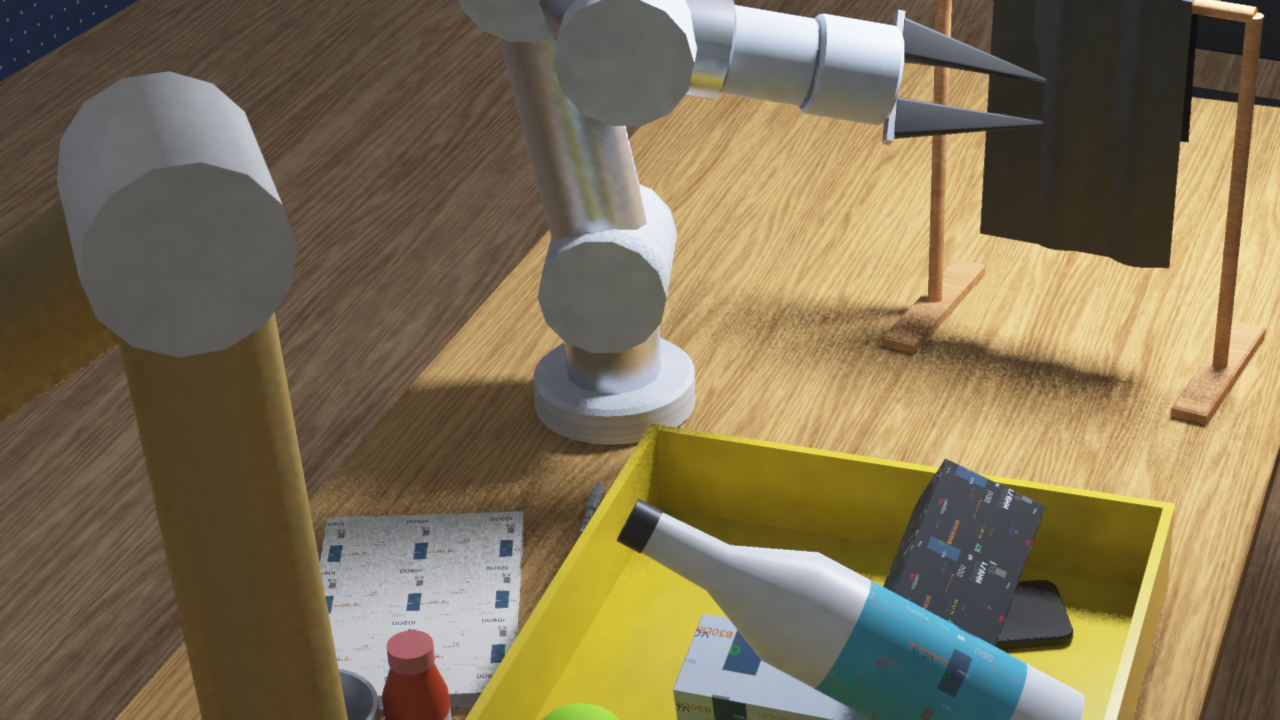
Which of the book at (425,591) and the bottle at (851,632) is at the greater distance from the camera? Reply in plain English.

The book.

What's the depth of the box at (965,550) in this frame (feet)? Reply in plain English.

Close to 5.3 ft.

How far off is the point at (525,319) from whoever took this picture (feet)? Reply in plain English.

About 7.1 ft.

